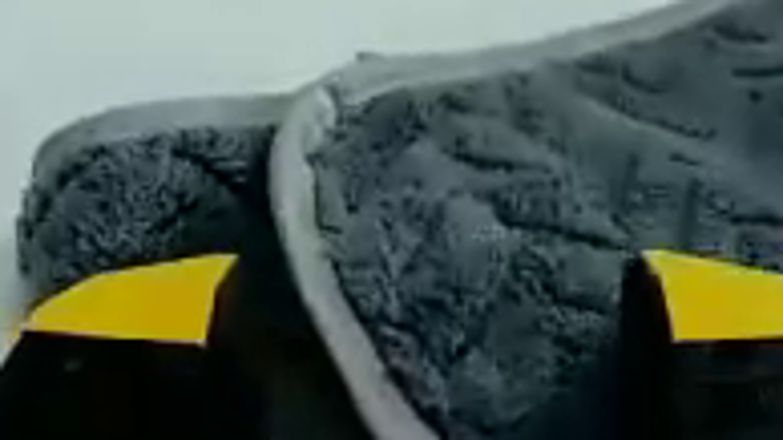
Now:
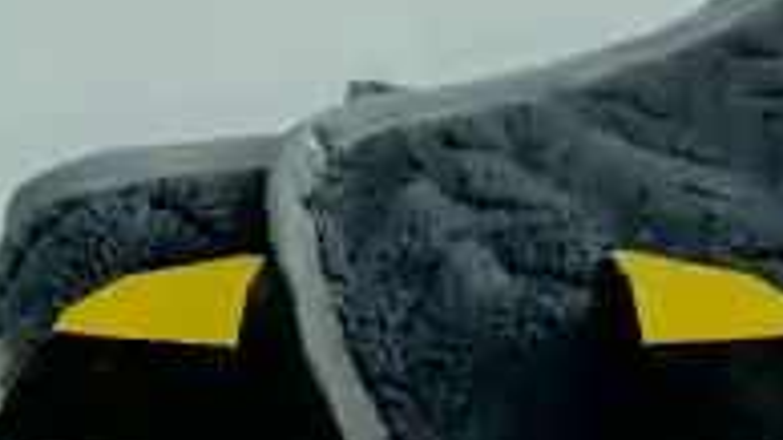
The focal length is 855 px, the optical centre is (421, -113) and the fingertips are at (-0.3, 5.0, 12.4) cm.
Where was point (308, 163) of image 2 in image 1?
[318, 120]
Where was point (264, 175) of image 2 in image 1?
[274, 132]
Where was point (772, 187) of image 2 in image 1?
[757, 159]
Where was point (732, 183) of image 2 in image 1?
[718, 154]
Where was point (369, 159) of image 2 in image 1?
[376, 117]
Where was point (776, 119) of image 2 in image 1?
[763, 98]
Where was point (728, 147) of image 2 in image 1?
[715, 121]
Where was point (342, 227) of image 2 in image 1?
[345, 182]
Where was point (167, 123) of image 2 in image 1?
[184, 81]
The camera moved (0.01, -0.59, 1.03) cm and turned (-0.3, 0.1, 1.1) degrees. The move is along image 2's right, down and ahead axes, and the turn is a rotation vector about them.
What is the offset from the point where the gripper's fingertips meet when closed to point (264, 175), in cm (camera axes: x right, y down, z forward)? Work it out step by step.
Match in image 1: (274, 132)
Lens distortion: too large to triangulate
Depth ≈ 13.4 cm
Right of the camera ≈ -2.6 cm
Down from the camera ≈ 4.8 cm
Offset = (right, down, depth) - fingertips = (-2.6, 4.8, 13.4) - (-0.3, 5.0, 12.4) = (-2.3, -0.2, 1.0) cm
Between the fingers? maybe
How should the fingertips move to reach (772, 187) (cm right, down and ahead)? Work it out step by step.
Match in image 1: (757, 159)
Lens distortion: too large to triangulate
Depth ≈ 15.8 cm
Right of the camera ≈ 7.2 cm
Down from the camera ≈ 6.2 cm
Offset = (right, down, depth) - fingertips = (7.2, 6.2, 15.8) - (-0.3, 5.0, 12.4) = (7.5, 1.2, 3.4) cm
Between the fingers? no
